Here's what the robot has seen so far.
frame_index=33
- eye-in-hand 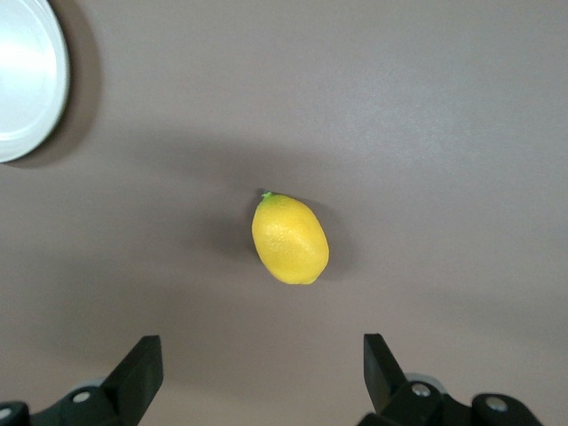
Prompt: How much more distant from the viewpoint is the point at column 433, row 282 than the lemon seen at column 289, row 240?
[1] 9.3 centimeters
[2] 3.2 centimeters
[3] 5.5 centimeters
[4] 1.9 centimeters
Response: [3]

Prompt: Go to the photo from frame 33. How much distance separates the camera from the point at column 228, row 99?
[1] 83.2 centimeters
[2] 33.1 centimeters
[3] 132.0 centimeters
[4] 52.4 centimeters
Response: [2]

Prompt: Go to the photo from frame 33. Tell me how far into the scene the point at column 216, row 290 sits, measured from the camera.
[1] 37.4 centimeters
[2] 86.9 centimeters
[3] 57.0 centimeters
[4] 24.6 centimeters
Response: [1]

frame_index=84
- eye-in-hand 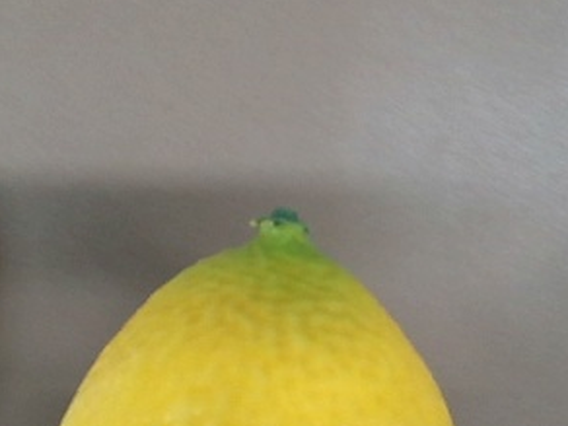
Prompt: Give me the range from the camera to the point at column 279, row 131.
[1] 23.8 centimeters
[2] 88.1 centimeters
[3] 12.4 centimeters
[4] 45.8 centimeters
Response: [1]

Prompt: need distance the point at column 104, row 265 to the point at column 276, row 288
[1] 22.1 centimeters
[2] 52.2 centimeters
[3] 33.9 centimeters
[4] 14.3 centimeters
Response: [4]

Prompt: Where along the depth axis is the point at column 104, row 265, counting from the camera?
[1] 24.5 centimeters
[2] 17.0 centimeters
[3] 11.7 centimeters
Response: [1]

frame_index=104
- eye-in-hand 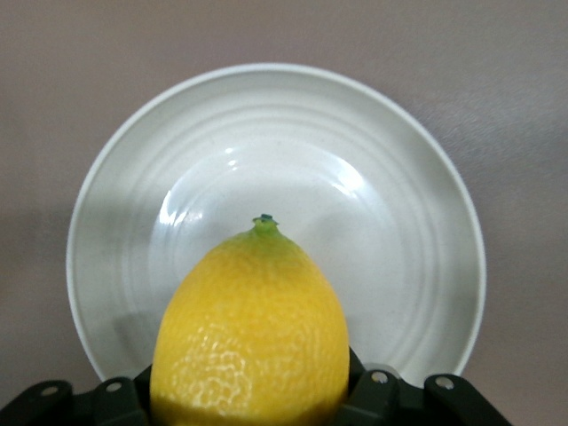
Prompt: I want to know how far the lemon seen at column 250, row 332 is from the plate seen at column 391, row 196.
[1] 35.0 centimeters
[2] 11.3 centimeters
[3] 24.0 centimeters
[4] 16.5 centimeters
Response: [2]

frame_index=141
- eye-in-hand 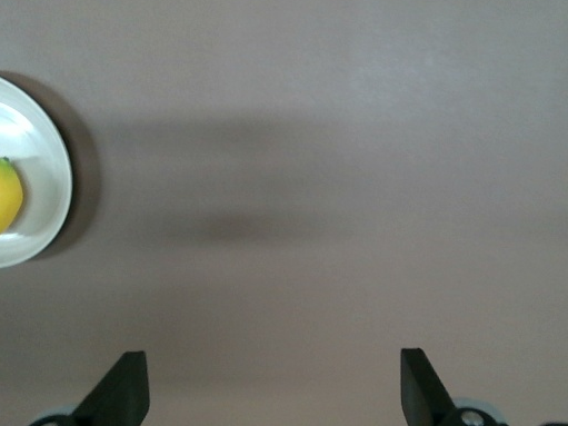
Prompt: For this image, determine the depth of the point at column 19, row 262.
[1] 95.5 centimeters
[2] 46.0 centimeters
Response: [2]

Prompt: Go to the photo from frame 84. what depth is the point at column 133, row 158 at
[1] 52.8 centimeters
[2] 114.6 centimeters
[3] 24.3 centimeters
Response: [3]

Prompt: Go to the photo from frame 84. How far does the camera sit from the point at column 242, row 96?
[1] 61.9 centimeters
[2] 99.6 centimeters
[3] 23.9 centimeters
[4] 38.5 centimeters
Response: [3]

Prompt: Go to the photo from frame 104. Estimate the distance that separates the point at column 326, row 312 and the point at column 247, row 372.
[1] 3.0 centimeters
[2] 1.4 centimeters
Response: [1]

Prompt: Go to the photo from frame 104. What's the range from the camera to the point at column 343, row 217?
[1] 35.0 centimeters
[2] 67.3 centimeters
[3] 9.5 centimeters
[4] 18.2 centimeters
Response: [4]

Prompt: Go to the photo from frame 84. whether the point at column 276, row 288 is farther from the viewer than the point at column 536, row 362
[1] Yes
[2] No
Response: [2]

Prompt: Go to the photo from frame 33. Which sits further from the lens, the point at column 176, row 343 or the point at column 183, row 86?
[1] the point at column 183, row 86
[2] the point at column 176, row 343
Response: [2]

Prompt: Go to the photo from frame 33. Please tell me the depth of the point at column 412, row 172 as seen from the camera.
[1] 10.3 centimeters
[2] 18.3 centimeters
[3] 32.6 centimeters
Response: [3]

